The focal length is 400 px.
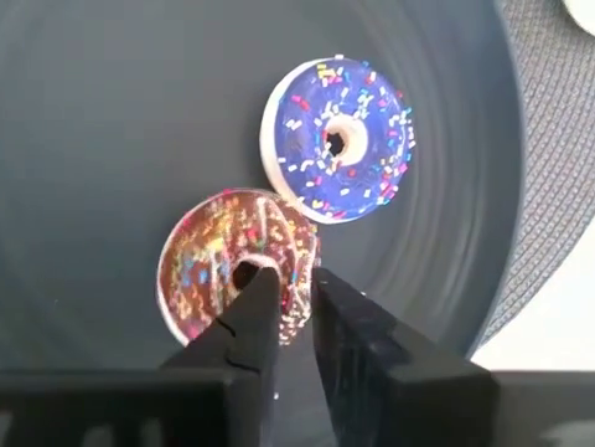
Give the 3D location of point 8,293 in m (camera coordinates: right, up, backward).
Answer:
(-0.073, -0.018, -0.095)

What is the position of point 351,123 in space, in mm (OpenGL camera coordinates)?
(16, 29, -120)

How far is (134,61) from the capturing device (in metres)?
0.103

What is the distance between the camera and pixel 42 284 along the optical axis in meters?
0.099

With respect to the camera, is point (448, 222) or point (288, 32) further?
point (448, 222)

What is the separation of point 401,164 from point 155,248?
0.078 meters

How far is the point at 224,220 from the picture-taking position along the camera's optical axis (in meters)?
0.101

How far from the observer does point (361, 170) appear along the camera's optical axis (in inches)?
4.79

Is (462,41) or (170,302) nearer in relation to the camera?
(170,302)

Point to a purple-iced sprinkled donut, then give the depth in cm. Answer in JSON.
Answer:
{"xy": [337, 137], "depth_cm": 12.0}

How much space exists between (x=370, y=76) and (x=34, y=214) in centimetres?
10.0

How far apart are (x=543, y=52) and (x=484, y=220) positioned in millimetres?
91

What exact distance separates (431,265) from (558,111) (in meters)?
0.104

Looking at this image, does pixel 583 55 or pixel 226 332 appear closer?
pixel 226 332

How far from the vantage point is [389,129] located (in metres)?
0.124

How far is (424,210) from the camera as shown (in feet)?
0.499

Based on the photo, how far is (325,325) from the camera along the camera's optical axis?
9.0cm

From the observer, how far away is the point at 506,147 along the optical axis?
149 mm
